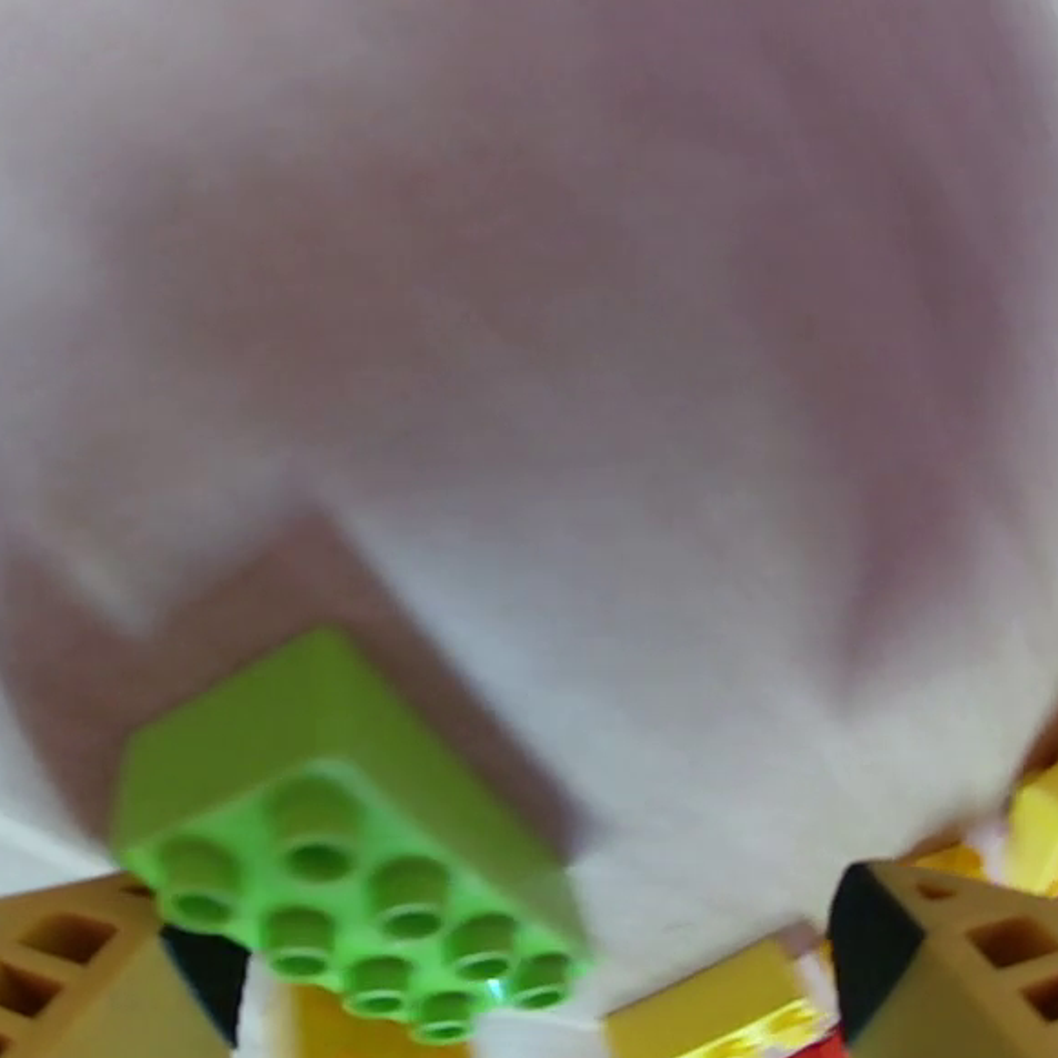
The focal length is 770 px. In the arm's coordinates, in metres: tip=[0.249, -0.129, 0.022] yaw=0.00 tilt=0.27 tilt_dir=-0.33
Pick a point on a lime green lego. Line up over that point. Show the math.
Lime green lego: at (346, 818)
Spot straight below the gripper: (551, 908)
Offset right in the picture: about -0.021 m
Offset up in the picture: about 0.031 m
Picture right, in the arm's axes = (cos(yaw), sin(yaw)) = (cos(0.00), sin(0.00)) = (1.000, 0.000)
Picture up, in the arm's axes = (-sin(yaw), cos(yaw)) = (0.000, 1.000)
Move = offset right * picture right + offset up * picture up = -0.021 * (1.000, 0.000) + 0.031 * (0.000, 1.000) = (-0.021, 0.031) m
Target = tip + move = (0.249, -0.129) + (-0.021, 0.031) = (0.228, -0.098) m
Length of the move = sqrt((-0.021)^2 + 0.031^2) = 0.037 m
Lined up already (within 0.02 m)? 0.037 >= 0.02, so no
